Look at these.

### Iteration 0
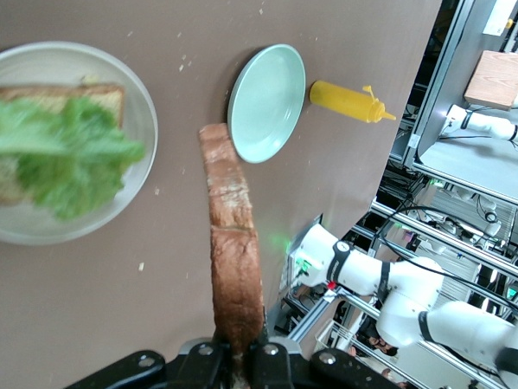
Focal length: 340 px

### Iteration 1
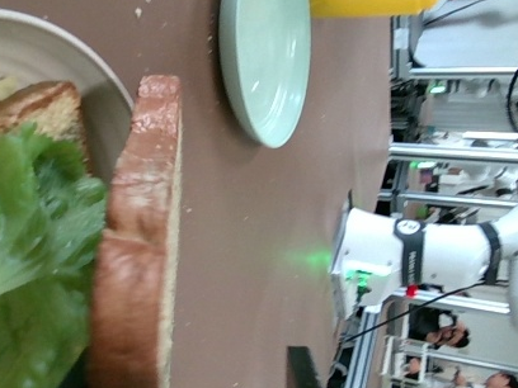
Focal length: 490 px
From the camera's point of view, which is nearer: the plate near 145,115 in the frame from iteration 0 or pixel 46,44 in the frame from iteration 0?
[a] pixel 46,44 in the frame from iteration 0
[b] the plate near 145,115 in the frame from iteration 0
a
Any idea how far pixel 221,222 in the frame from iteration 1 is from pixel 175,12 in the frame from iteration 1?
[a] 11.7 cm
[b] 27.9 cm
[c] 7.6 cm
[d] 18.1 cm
d
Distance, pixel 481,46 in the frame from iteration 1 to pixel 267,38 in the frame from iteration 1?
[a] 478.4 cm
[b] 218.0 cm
b
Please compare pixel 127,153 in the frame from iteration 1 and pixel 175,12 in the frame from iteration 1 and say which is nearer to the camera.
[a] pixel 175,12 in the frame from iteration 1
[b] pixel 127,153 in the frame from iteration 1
b
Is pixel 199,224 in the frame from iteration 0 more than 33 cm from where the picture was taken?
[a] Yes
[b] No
a
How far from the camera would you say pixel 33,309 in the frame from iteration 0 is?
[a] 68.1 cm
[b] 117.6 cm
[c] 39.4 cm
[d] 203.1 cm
c
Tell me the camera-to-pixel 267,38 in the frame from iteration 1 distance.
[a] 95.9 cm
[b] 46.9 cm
b
